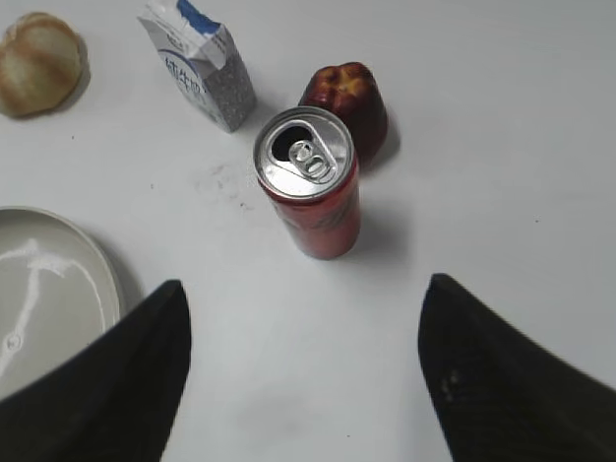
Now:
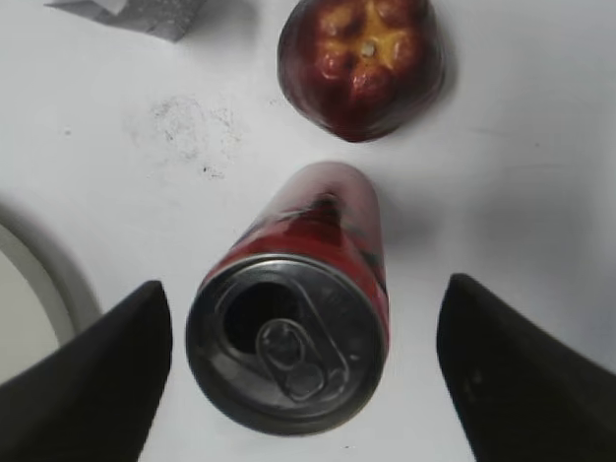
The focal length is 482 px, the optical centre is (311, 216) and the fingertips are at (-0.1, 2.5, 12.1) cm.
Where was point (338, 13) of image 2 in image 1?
[326, 71]
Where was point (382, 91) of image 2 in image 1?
[350, 104]
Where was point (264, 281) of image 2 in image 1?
[292, 124]
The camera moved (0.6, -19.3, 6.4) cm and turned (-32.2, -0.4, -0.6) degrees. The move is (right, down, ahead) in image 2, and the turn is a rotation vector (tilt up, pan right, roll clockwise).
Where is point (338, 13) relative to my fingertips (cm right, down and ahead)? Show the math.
Same point in image 1: (326, 71)
Lens distortion: small
Corrected for the turn = (326, 71) rotated by (32.2, 0.4, 0.6) degrees = (341, -337)
Parallax in y = -337 − 13 = -350 px
Pixels from centre = -337 − 216 = -553 px
Depth = (focal length × move down − pixels from centre × move ahead) ÷ parallax = (482 × (-19.3) − (-553) × 6.4) ÷ (-350) = (-9302.6 − (-3539.2)) ÷ (-350) = -5763.4 ÷ (-350) = 16.5 cm
Right of the camera = (x − centre x) × depth ÷ focal length = (338 − 311) × 16.5 ÷ 482 = 0.9 cm
Down from the camera = (y − centre y) × depth ÷ focal length = (13 − 216) × 16.5 ÷ 482 = -6.9 cm
Offset = (right, down, depth) − fingertips = (0.9, -6.9, 16.5) − (-0.1, 2.5, 12.1) = (1.0, -9.4, 4.4) cm
If I closed now, would that point be between the fingertips? no
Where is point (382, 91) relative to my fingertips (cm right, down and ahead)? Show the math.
Same point in image 1: (350, 104)
Lens distortion: small
Corrected for the turn = (350, 104) rotated by (32.2, 0.4, 0.6) degrees = (373, -270)
Parallax in y = -270 − 91 = -361 px
Pixels from centre = -270 − 216 = -486 px
Depth = (focal length × move down − pixels from centre × move ahead) ÷ parallax = (482 × (-19.3) − (-486) × 6.4) ÷ (-361) = (-9302.6 − (-3110.4)) ÷ (-361) = -6192.2 ÷ (-361) = 17.2 cm
Right of the camera = (x − centre x) × depth ÷ focal length = (382 − 311) × 17.2 ÷ 482 = 2.5 cm
Down from the camera = (y − centre y) × depth ÷ focal length = (91 − 216) × 17.2 ÷ 482 = -4.5 cm
Offset = (right, down, depth) − fingertips = (2.5, -4.5, 17.2) − (-0.1, 2.5, 12.1) = (2.6, -7.0, 5.1) cm
If I closed now, would that point be between the fingertips? no
